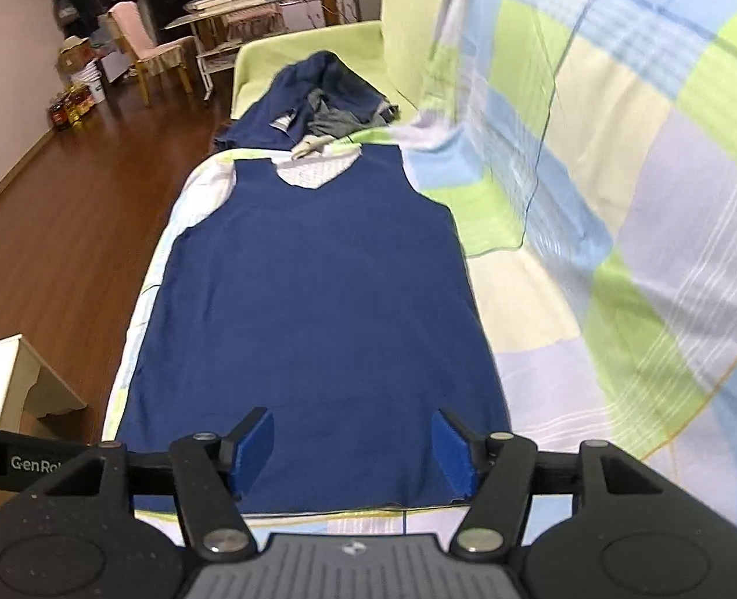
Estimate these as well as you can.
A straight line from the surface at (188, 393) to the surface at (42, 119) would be one hundred seventy-nine inches long.
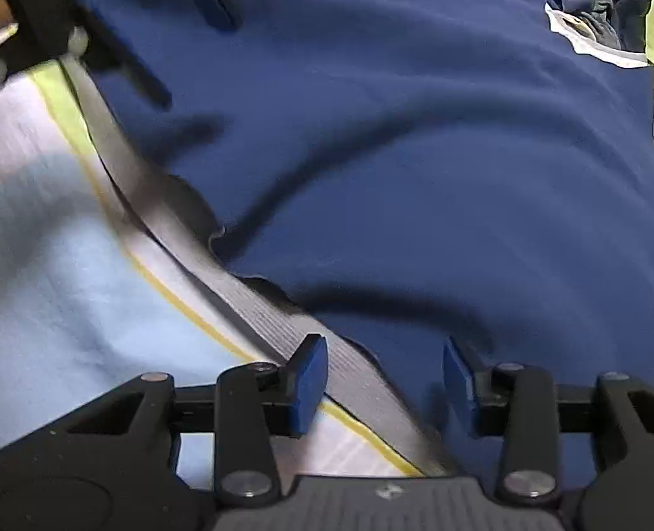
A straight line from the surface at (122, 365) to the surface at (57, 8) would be five inches long.
